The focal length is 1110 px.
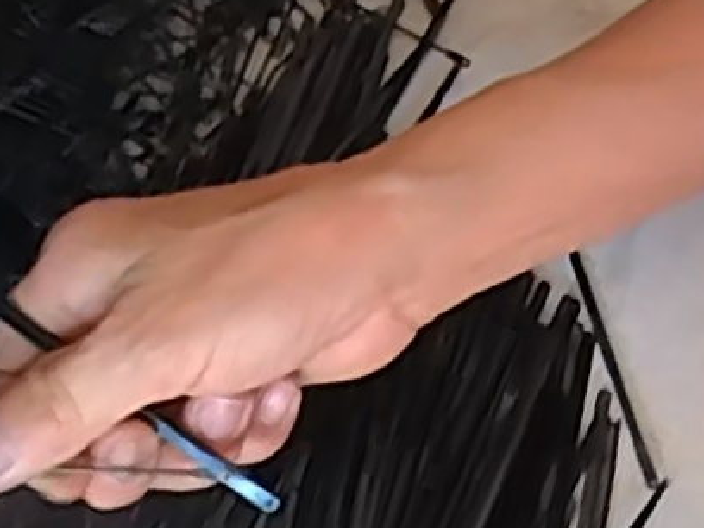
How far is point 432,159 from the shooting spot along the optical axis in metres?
0.254

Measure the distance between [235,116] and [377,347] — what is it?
0.126m

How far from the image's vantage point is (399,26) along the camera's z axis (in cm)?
37.4

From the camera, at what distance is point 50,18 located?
35.1 centimetres

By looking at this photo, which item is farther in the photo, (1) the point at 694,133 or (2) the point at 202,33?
(2) the point at 202,33

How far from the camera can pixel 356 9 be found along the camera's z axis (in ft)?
1.243

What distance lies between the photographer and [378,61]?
371 mm

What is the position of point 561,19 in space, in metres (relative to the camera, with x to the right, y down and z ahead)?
(0.072, -0.084, 0.372)

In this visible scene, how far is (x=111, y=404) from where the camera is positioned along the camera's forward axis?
25.3 centimetres

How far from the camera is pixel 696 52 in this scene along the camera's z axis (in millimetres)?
272

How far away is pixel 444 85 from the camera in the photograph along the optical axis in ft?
1.203

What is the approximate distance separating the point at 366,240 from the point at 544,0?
16.7cm

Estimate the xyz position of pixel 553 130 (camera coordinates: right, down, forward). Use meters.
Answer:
(0.049, -0.032, 0.264)

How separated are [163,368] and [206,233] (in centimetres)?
3.0

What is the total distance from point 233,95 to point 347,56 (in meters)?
0.041

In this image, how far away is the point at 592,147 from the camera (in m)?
0.268

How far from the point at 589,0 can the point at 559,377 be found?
0.134m

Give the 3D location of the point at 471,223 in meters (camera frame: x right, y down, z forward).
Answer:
(0.028, -0.010, 0.260)

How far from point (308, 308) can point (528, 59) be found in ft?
0.528
